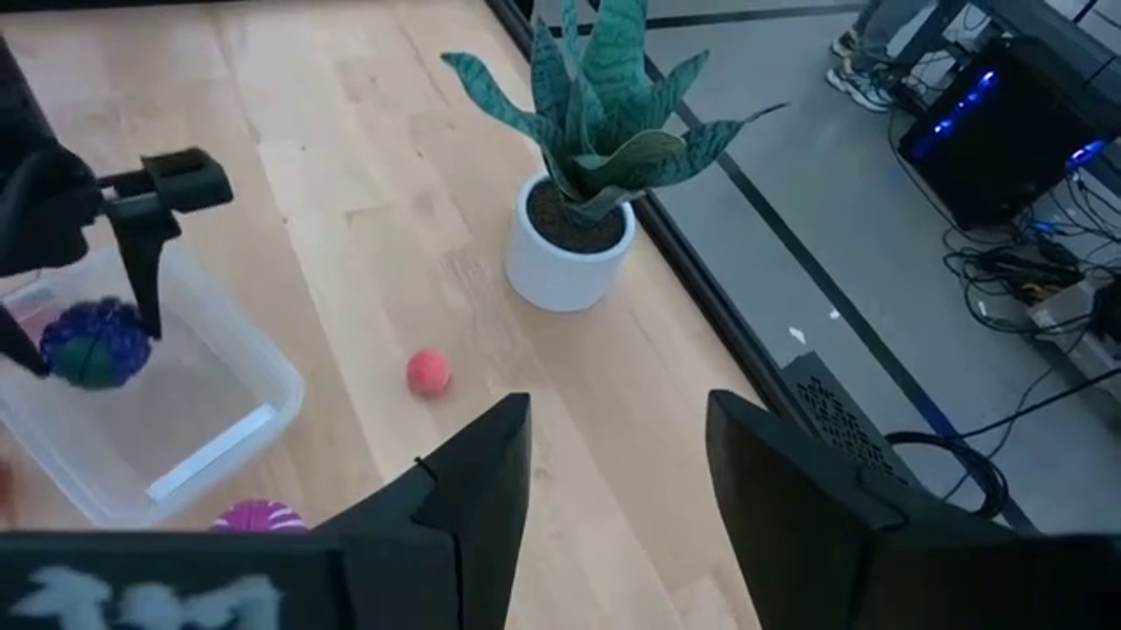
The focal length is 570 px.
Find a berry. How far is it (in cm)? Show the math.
Position in the image: (97, 342)
Edges: (75, 304), (117, 387)
Apparent size = sqrt((117 - 75)^2 + (387 - 304)^2) = 93 px
True size ≈ 5.1 cm
Depth = focal length * true size / apparent size = 570 * 5.1 / 93 = 31.3 cm
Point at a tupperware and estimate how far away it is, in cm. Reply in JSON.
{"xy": [167, 412], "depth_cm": 36.3}
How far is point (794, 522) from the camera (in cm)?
7.2
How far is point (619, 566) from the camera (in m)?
0.378
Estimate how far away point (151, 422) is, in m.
0.358
